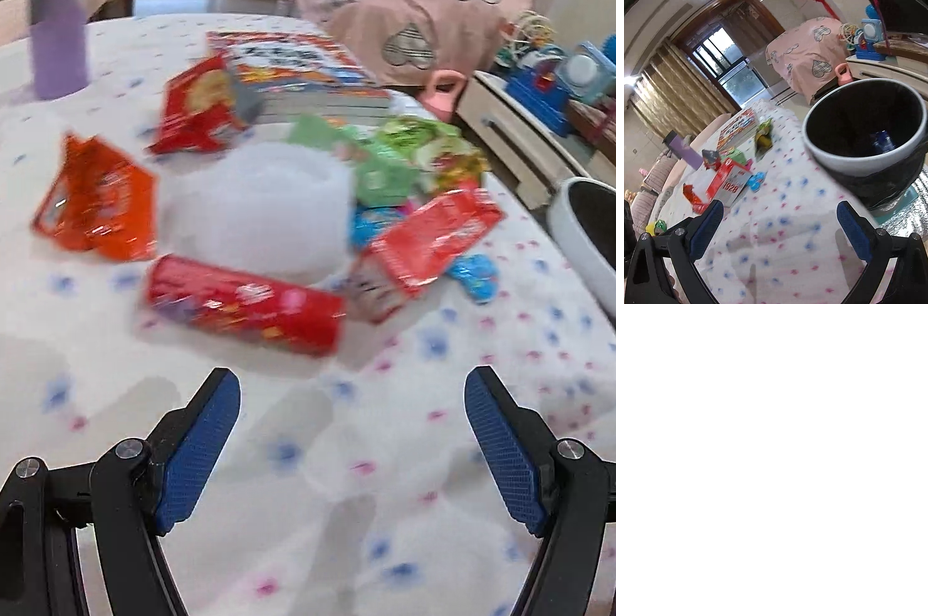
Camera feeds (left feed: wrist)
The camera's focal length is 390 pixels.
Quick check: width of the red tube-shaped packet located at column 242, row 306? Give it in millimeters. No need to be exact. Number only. 29
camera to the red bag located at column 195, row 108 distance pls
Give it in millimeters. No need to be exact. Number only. 242
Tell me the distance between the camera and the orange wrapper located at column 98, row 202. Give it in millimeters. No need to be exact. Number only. 179
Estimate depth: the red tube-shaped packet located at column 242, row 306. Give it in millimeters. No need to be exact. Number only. 161
